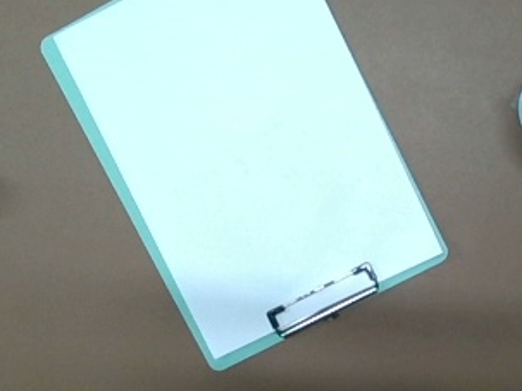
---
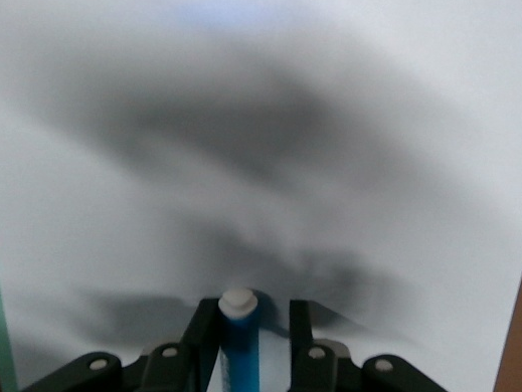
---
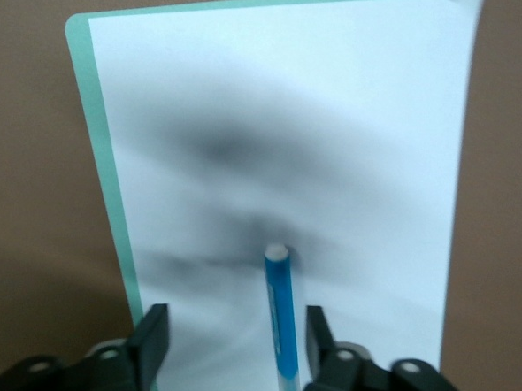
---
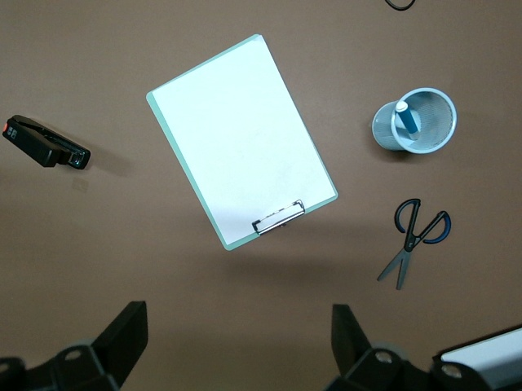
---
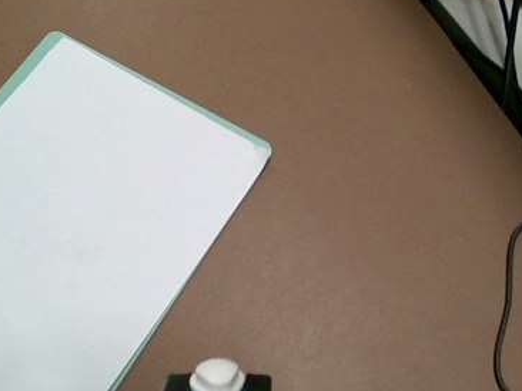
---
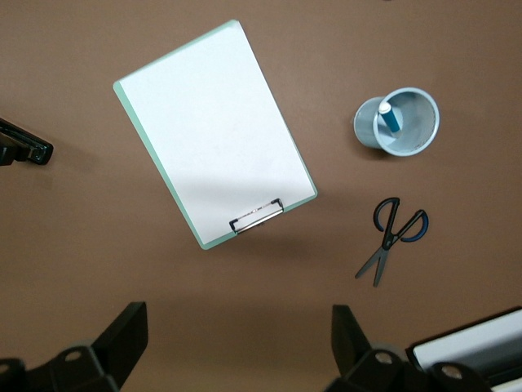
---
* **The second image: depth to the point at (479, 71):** 0.13m.
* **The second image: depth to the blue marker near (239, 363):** 0.16m.
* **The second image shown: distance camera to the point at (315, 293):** 0.16m.
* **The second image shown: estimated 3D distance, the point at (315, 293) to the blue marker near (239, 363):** 0.04m.
